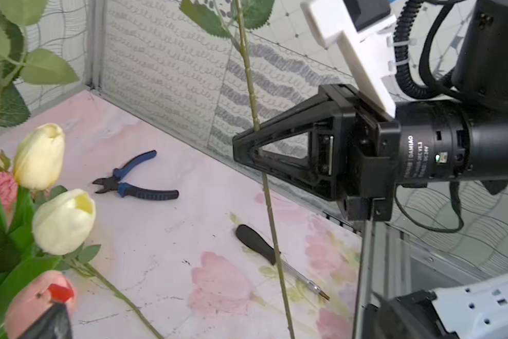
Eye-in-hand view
- Across, is the bloom seen at (x=64, y=219) bigger than 6 cm?
[A] No [B] Yes
- A
- Of the bloom seen at (x=64, y=219) and the pink flower stem seen at (x=88, y=268), which is a longer way from the camera?
[A] the pink flower stem [B] the bloom
- A
